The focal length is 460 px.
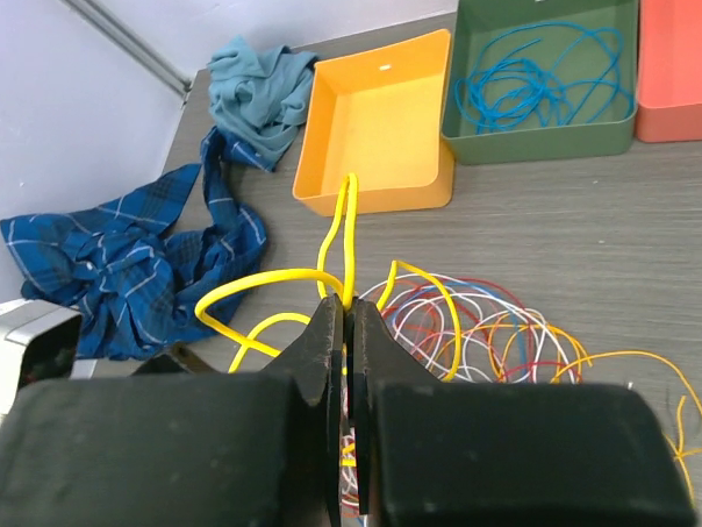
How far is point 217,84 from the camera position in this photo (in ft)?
2.120

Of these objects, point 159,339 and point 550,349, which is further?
point 159,339

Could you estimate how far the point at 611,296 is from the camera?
0.404 meters

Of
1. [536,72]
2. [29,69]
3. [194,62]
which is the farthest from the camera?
[194,62]

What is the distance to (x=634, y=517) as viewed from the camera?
0.093 feet

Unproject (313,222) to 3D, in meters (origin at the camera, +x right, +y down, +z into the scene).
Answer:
(-0.049, -0.053, 0.594)

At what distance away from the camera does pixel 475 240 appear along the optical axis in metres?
0.482

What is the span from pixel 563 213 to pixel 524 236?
0.043 metres

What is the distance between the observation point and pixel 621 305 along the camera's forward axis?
0.398 meters

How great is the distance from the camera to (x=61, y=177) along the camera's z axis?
2.340 feet

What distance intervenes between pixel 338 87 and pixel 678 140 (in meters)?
0.408

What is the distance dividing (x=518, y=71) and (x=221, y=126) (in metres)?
0.402

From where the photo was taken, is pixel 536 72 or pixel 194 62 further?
pixel 194 62

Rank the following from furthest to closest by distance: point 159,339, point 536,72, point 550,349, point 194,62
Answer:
1. point 194,62
2. point 159,339
3. point 536,72
4. point 550,349

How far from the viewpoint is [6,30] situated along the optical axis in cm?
63.9

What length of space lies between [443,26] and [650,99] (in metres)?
0.286

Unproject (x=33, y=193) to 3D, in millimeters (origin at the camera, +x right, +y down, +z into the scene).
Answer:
(-474, -104, 681)

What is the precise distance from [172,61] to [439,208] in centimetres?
62.1

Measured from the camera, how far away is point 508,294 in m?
0.447

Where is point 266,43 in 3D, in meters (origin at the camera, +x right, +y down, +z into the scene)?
(-0.138, -0.362, 0.743)

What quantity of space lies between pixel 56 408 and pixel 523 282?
1.490 ft

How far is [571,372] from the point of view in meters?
0.392
